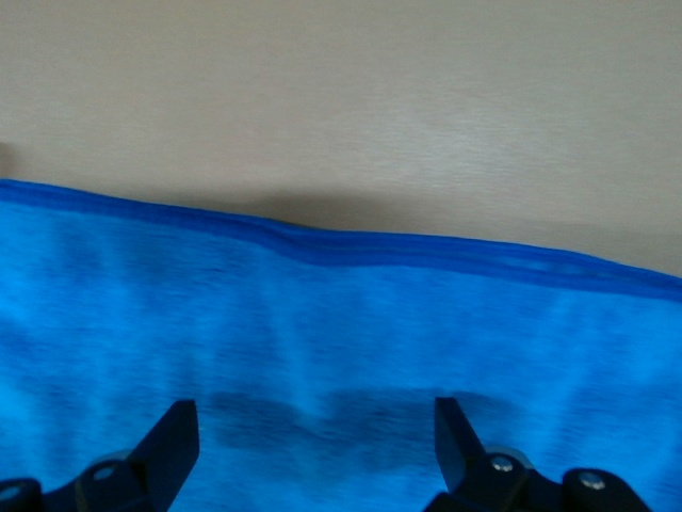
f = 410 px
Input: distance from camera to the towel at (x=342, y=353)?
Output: 147 mm
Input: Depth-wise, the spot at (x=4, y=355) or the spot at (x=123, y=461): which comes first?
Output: the spot at (x=123, y=461)
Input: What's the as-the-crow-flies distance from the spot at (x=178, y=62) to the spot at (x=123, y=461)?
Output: 124 mm
